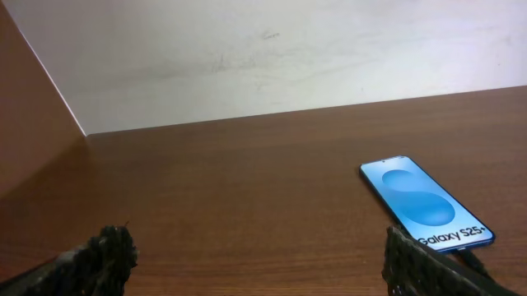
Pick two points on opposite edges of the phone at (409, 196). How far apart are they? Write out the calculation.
Real size ≈ 15.7 cm
Opposite edges: (371, 162), (467, 247)
Size in the image = √((467 - 371)² + (247 - 162)²) = 128 px
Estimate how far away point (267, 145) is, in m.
0.504
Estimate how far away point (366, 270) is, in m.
0.258
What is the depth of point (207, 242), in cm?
32.1
